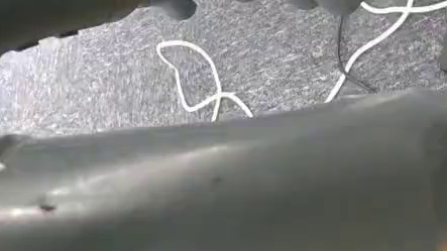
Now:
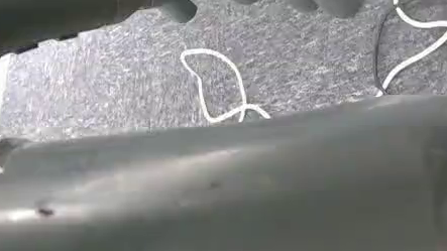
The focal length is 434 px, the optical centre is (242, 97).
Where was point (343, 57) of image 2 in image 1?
[309, 44]
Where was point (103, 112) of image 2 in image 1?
[86, 106]
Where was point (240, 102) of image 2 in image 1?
[215, 90]
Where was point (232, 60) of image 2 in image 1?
[207, 51]
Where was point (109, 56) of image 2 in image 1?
[90, 52]
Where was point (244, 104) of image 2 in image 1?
[219, 92]
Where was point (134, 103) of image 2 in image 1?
[116, 96]
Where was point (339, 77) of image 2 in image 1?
[306, 62]
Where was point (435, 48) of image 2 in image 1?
[391, 33]
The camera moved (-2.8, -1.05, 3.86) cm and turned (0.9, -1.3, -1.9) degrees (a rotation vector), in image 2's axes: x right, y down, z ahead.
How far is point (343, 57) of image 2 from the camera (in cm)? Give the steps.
In image 1: (309, 44)
Lens distortion: small
Corrected for the turn = (309, 44) rotated by (-0.9, 1.3, 1.9) degrees = (321, 53)
Disparity in x = 321 - 343 = -22 px
Pixels from centre = 321 - 242 = 79 px
Depth = (focal length * move right - pixels from centre * move ahead) / disparity = (434 * (-2.8) - 79 * 3.86) / (-22) = (-1215.2 - 304.94) / (-22) = -1520.14 / (-22) = 69.1 cm
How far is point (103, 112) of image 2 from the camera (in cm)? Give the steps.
In image 1: (86, 106)
Lens distortion: small
Corrected for the turn = (86, 106) rotated by (-0.9, 1.3, 1.9) degrees = (97, 108)
Disparity in x = 97 - 103 = -6 px, too small to triangulate
Depth by eye: about 111.1 cm
